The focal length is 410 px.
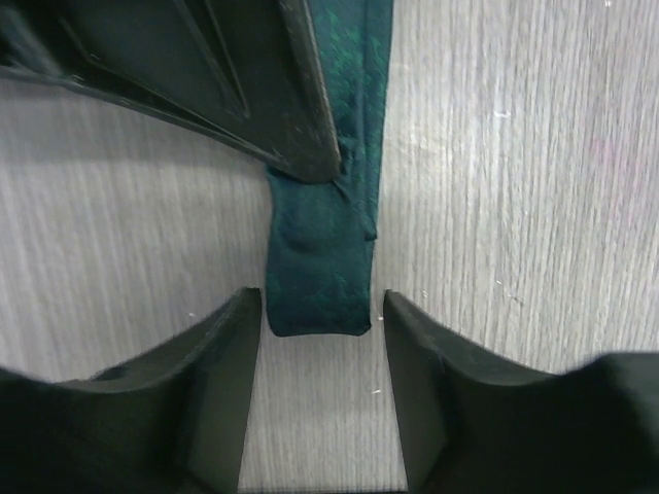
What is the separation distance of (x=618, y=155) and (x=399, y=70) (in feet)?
0.298

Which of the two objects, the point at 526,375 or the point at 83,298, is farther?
the point at 83,298

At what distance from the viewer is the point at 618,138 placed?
0.151m

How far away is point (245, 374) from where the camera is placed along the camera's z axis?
4.64 inches

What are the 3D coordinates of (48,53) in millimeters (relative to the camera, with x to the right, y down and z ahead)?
(-64, -45, 91)

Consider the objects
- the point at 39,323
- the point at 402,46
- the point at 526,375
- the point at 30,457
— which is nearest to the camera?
the point at 30,457

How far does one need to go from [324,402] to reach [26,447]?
14.8 cm

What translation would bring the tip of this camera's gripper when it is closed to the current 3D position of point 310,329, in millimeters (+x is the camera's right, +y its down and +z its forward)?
(-4, 12, 3)

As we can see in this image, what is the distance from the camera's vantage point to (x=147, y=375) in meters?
0.072

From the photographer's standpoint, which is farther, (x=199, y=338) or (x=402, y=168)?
(x=402, y=168)

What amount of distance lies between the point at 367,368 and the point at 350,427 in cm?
3.0

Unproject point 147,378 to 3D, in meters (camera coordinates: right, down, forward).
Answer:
(-0.032, 0.023, 0.070)

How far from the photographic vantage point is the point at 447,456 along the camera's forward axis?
7.0 cm

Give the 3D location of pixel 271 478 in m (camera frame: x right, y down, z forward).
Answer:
(-0.027, 0.105, 0.184)

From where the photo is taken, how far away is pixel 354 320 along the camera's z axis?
0.491ft

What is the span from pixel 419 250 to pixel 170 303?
0.102 meters

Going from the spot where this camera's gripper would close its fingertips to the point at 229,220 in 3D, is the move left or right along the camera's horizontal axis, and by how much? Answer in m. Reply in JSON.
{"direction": "left", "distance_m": 0.036}

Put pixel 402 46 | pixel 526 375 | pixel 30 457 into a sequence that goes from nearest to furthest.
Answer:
1. pixel 30 457
2. pixel 526 375
3. pixel 402 46

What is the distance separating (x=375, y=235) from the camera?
149 millimetres

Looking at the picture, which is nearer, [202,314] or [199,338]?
[199,338]

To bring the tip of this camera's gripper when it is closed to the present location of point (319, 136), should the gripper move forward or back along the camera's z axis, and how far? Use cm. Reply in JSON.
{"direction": "back", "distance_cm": 2.6}

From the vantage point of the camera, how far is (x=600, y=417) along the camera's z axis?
3.6cm

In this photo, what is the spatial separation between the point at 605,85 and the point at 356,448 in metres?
0.178

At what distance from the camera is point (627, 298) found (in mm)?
167

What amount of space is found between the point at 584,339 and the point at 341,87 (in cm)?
14.4

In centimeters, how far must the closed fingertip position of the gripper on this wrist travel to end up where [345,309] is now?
1.0

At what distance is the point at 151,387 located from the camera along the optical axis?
0.201 ft
